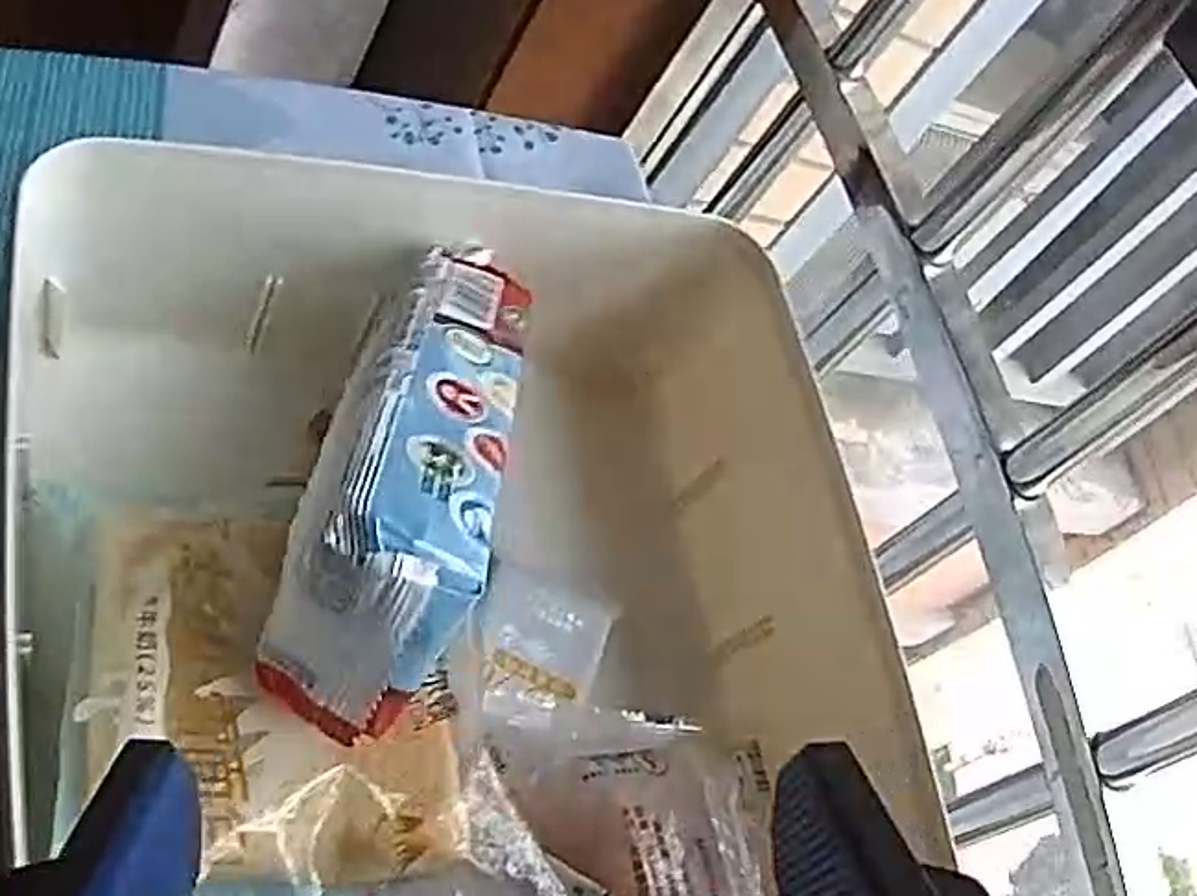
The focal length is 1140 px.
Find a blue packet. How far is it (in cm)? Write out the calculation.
Position in the image: (382, 579)
Endpoints: (316, 465), (492, 530)
Span in pixels = √((492 - 316)² + (530 - 465)²) = 188 px
True span ≈ 4.3 cm
Depth = focal length × true span / span in pixels = 1140 × 4.3 / 188 = 26.1 cm
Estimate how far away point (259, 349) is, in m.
0.381
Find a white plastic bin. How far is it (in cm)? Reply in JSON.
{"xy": [187, 297], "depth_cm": 35.8}
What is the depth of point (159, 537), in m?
0.288
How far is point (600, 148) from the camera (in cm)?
50.7
